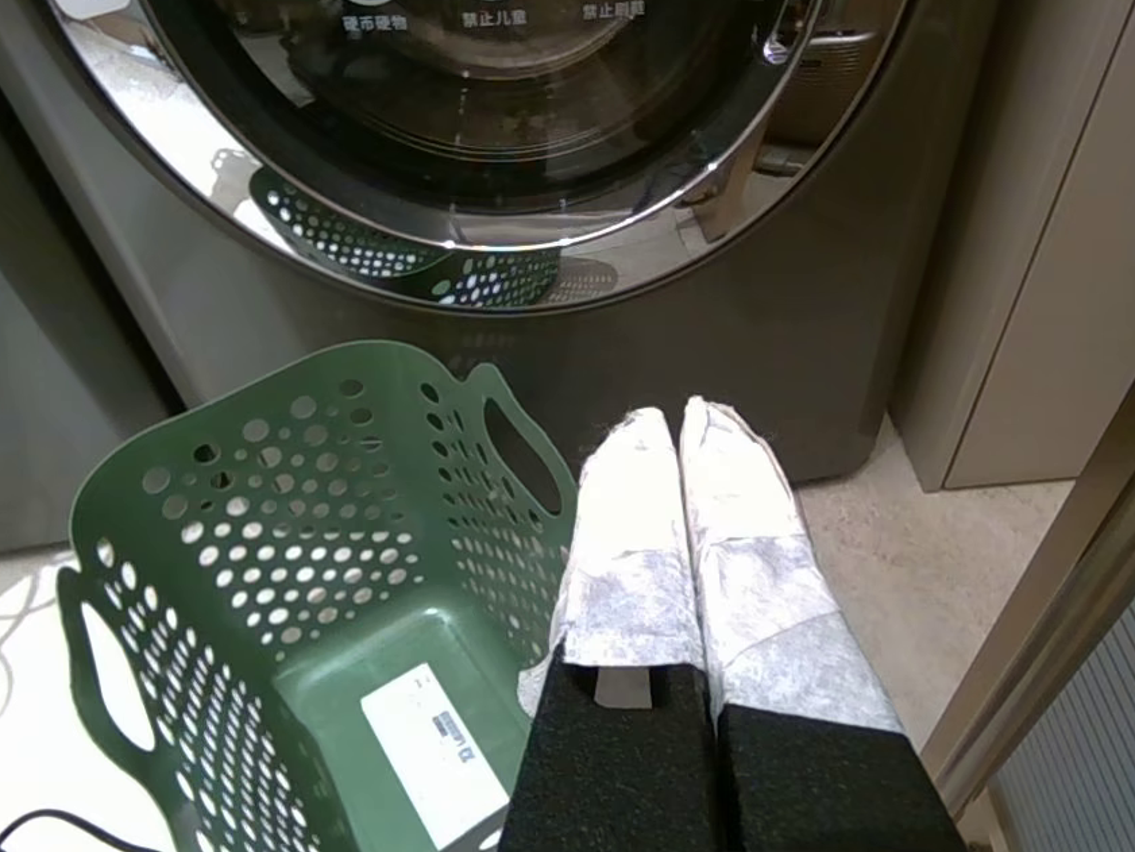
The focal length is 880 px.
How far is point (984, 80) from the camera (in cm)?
63.0
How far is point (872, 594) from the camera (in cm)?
82.0
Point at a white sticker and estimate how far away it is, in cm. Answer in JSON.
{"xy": [429, 744], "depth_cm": 74.9}
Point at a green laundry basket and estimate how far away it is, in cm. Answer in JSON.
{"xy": [321, 548], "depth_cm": 74.5}
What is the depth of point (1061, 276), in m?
0.674
